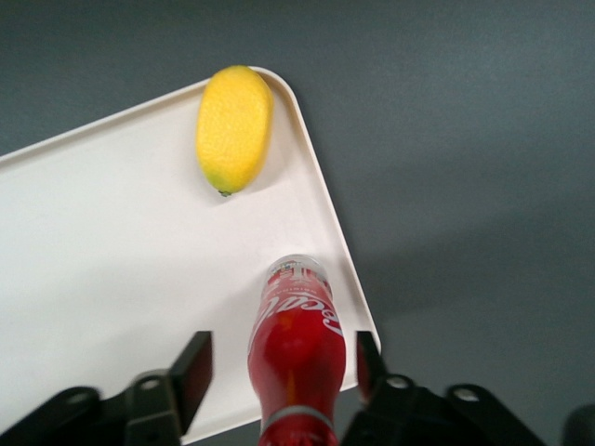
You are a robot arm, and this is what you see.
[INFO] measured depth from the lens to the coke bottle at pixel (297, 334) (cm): 15.6
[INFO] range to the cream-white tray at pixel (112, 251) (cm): 28.2
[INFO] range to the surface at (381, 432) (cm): 7.6
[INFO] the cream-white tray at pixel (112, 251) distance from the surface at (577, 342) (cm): 40.2
